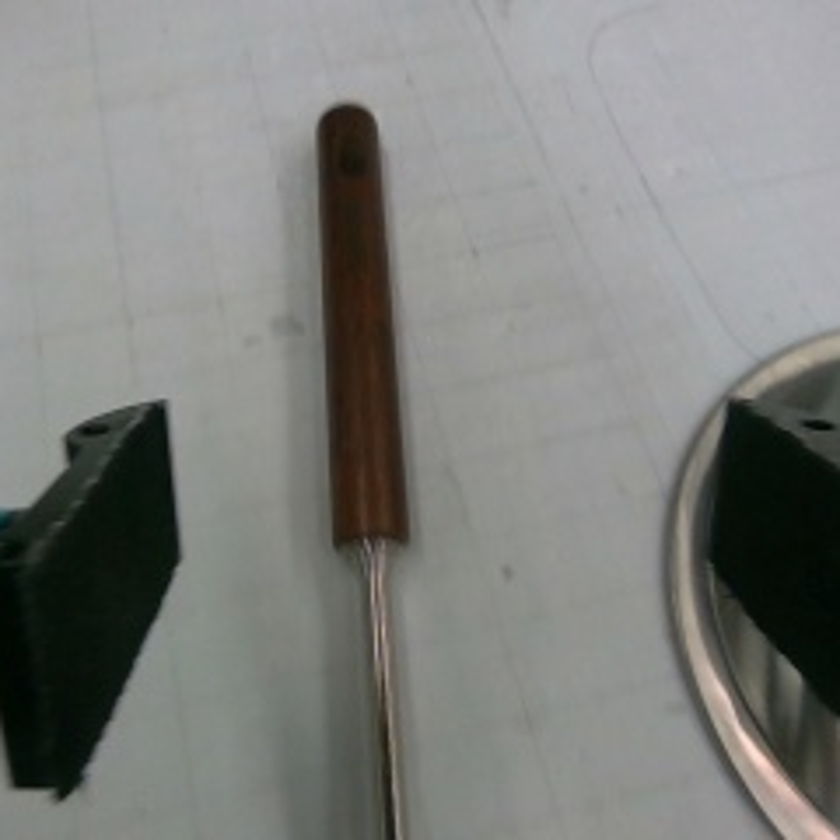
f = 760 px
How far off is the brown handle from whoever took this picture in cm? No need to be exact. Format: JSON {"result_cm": 17}
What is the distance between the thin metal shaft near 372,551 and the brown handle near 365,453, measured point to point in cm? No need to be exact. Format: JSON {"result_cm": 2}
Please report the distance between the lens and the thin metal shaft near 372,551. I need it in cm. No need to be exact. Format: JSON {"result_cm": 17}
